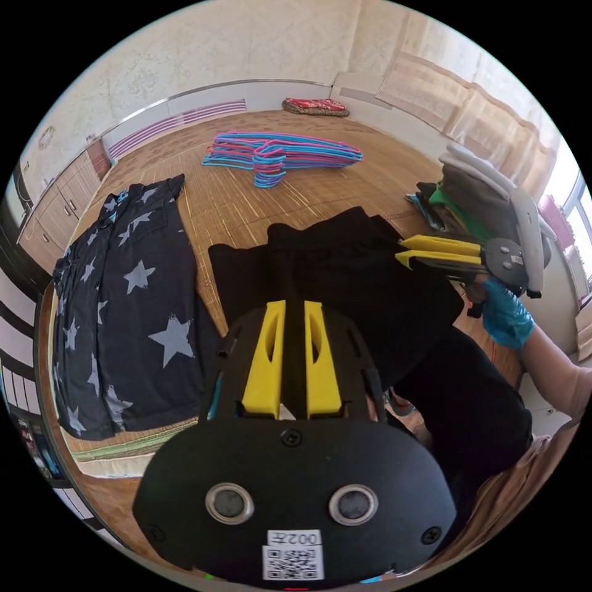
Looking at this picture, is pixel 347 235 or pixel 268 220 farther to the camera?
pixel 268 220

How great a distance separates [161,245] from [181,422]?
268 millimetres

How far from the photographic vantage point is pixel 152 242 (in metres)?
0.235

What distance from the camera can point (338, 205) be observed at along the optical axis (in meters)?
0.312

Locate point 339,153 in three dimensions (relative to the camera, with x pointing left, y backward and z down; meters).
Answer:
(-0.098, -0.324, -0.351)

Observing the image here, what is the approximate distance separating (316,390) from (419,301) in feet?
0.612

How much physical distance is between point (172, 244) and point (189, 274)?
0.083 meters

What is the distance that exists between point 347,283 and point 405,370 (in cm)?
11.6

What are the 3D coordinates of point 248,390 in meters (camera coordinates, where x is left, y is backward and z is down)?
(0.021, -0.065, 0.038)

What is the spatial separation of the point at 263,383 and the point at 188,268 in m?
0.218

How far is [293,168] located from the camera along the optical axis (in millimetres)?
368

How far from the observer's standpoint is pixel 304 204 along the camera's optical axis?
30.2 cm

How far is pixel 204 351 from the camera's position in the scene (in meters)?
0.174

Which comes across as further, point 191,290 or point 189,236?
point 189,236

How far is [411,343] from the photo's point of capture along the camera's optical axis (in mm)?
163

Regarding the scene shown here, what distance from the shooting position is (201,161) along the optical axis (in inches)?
15.33

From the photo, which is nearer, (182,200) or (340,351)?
(340,351)

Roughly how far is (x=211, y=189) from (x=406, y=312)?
1.416ft

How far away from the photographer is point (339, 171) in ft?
1.295

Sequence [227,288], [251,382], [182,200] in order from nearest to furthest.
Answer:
[251,382] < [227,288] < [182,200]

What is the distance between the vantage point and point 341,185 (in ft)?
1.162

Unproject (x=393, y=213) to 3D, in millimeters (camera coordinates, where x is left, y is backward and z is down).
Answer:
(-214, -329, -194)

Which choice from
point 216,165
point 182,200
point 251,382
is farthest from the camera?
point 216,165
